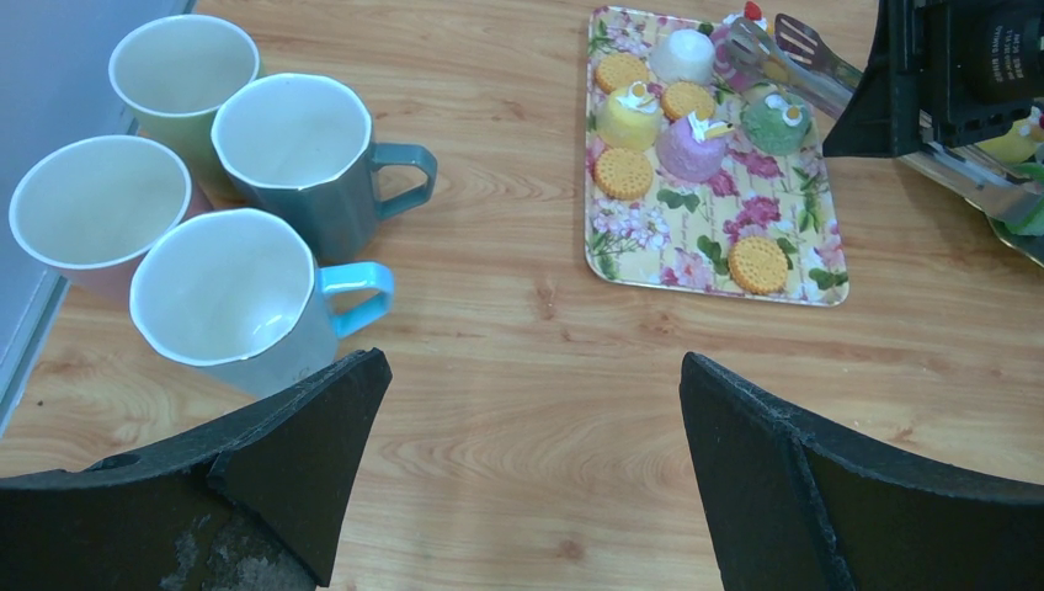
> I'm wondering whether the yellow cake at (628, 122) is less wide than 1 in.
Nope
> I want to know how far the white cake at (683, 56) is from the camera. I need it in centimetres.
It's roughly 47.5 cm from the lens.
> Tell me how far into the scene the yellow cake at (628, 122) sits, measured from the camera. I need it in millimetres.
I'd say 436 mm.
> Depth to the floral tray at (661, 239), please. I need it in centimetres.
About 42.4 cm from the camera.
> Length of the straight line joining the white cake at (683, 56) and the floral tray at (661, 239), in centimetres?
roughly 18.2 cm
